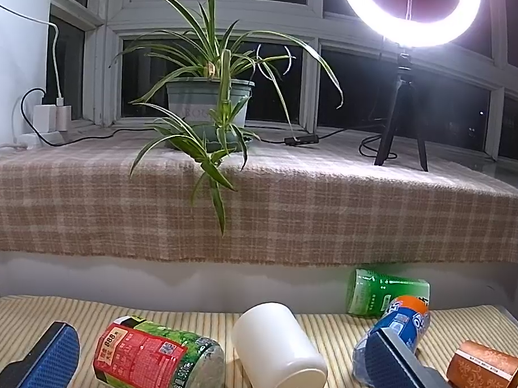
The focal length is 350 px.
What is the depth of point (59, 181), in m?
0.426
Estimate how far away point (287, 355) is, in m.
0.288
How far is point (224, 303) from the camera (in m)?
0.497
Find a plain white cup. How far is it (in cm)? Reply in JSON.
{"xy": [279, 354], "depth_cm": 29.1}
